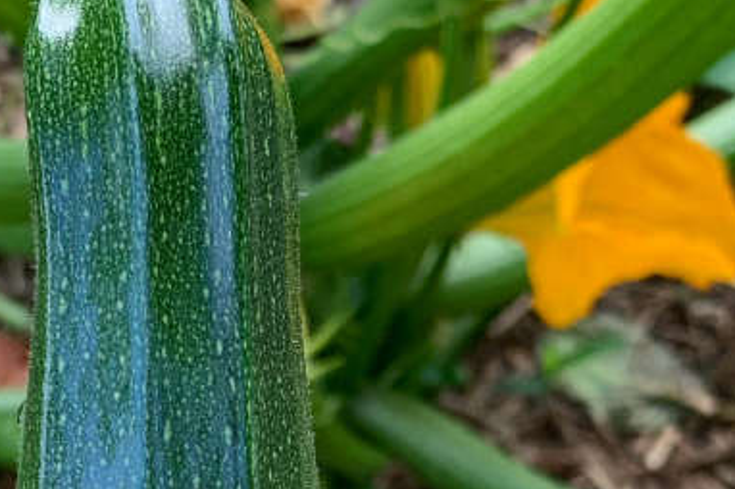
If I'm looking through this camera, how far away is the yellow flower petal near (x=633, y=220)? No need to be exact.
48 cm
